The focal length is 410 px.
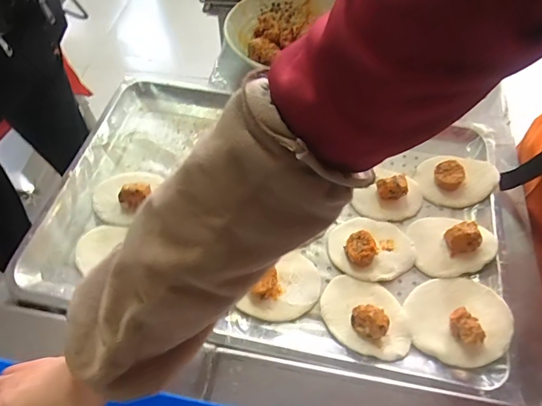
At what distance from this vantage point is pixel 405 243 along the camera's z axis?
0.520 meters

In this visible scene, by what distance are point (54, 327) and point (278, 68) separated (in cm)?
35.5

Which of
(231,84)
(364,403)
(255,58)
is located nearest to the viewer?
(364,403)

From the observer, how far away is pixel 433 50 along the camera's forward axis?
20.6cm

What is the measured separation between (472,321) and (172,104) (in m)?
0.519

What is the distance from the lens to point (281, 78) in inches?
10.34

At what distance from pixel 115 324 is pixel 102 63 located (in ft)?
5.486

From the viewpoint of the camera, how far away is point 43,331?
431 mm

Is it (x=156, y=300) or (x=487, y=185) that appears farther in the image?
(x=487, y=185)

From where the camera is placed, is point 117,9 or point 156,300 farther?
point 117,9

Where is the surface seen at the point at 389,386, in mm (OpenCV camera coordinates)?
(114, 177, 395)

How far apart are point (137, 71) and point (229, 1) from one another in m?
1.261

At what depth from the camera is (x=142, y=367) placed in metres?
0.307

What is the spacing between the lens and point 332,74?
22.2 centimetres

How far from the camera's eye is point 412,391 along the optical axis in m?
0.392

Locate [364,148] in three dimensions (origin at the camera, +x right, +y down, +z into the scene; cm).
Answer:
(5.7, -3.3, 24.8)

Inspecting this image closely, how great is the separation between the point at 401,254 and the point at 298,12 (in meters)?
0.462

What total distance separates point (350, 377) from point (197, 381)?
0.487 feet

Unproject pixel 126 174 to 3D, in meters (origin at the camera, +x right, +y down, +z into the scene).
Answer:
(-0.206, -0.041, 0.585)

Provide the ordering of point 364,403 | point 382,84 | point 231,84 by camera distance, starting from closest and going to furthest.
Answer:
point 382,84 < point 364,403 < point 231,84

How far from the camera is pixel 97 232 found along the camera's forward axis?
53.5 cm

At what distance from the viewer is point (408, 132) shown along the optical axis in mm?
251

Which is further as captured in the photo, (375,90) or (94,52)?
(94,52)
